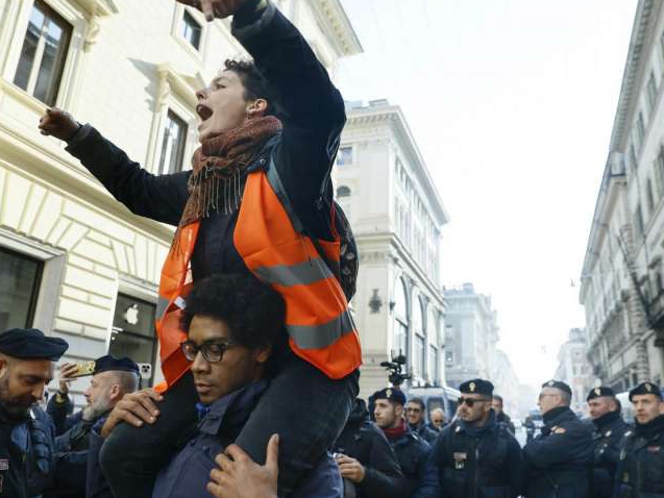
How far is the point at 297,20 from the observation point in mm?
20144

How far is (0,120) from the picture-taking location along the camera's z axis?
8.97 m

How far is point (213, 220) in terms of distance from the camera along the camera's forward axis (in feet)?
6.74

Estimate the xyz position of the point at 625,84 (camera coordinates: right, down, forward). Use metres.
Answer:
(16.02, -8.94, 29.00)

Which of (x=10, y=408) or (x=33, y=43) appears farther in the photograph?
(x=33, y=43)

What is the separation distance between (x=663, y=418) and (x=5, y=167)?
1014 centimetres

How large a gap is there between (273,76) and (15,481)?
3.20m

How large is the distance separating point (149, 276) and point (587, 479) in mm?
9843

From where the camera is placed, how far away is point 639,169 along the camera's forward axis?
97.0 feet

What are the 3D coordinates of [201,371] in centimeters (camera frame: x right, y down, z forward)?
(-44, 41, 181)

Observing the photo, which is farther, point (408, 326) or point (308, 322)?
point (408, 326)

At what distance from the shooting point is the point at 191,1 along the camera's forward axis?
6.48ft

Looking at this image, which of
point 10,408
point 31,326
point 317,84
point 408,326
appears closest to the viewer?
point 317,84

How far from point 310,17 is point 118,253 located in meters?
14.3

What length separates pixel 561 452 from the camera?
5.52m

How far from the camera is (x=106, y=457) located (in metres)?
1.79

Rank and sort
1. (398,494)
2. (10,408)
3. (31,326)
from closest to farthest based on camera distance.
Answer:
(10,408), (398,494), (31,326)

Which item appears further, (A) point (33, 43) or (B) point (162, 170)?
(B) point (162, 170)

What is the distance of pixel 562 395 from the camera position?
6.45 m

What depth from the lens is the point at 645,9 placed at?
24293 millimetres

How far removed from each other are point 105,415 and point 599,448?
586cm

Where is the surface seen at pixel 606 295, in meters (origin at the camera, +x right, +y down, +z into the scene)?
(24.13, 4.08, 46.64)

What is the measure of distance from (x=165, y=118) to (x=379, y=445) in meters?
10.7
